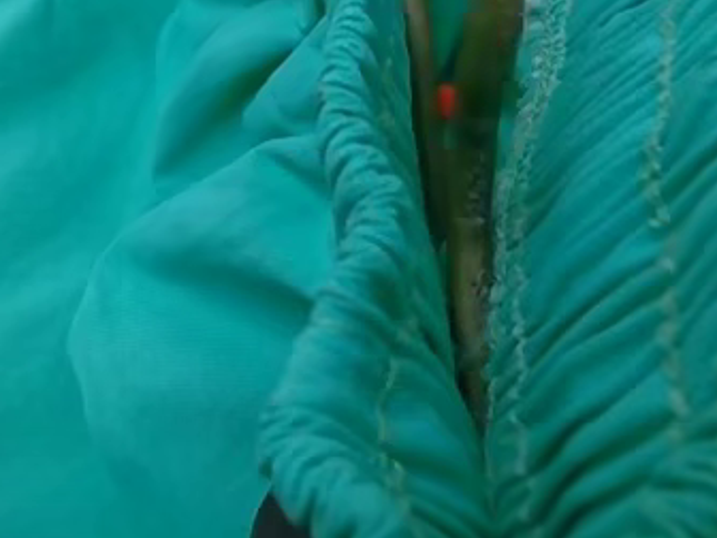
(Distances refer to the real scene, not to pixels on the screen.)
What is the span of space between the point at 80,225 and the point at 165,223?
1.18 inches

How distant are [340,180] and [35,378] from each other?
0.229 ft

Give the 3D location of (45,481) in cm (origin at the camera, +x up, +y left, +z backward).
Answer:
(-3.2, 4.6, -12.5)

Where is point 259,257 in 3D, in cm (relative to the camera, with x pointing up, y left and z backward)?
(0.1, 1.2, -10.2)

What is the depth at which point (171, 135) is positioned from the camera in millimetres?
134

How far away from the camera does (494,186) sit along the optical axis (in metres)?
0.099

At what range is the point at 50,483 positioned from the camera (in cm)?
12.5

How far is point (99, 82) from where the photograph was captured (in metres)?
0.146

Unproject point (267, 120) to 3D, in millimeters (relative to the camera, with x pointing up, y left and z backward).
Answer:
(20, 12, -116)

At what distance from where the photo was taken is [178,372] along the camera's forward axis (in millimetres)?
105

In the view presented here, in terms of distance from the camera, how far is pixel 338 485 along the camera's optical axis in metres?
0.066

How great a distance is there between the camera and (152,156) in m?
0.137

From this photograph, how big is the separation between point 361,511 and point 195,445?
0.044m

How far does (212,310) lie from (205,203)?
0.57 inches

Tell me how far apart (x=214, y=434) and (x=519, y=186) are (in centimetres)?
4.7

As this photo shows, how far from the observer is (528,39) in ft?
0.348

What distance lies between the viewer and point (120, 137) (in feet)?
0.468

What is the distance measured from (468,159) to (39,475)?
3.09 inches
